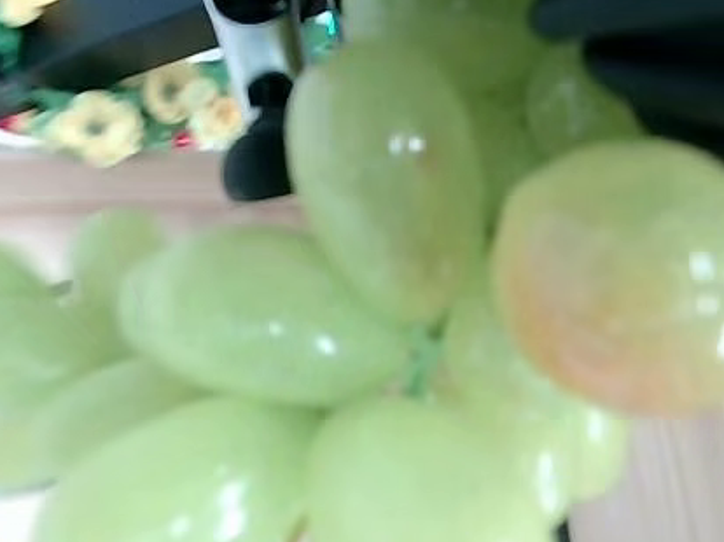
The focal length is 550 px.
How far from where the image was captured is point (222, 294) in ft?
0.23

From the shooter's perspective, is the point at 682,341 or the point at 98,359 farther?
the point at 98,359

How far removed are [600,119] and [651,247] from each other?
0.02m

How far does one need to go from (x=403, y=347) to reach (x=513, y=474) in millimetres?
22

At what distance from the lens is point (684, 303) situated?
0.147 feet

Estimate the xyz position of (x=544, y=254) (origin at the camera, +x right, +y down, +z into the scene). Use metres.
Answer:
(0.019, -0.002, 0.055)

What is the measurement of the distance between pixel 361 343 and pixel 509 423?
0.02m

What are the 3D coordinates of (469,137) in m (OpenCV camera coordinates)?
(0.013, -0.016, 0.067)

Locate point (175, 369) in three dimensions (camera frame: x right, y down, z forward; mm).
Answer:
(-24, 13, 75)

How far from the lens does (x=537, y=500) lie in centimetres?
6.2

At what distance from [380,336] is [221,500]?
0.088ft

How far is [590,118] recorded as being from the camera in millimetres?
64

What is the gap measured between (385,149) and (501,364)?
30 mm

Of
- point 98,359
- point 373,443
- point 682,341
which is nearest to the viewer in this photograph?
point 682,341

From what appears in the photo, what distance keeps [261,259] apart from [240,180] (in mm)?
80

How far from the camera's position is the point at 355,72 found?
67 millimetres

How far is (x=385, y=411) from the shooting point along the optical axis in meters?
0.07

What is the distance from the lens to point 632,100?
59mm

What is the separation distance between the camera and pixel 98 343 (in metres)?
0.10

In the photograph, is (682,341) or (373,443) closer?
(682,341)

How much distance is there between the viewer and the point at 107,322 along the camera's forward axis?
0.10 meters

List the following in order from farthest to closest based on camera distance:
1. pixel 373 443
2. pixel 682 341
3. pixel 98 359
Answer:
pixel 98 359 > pixel 373 443 > pixel 682 341
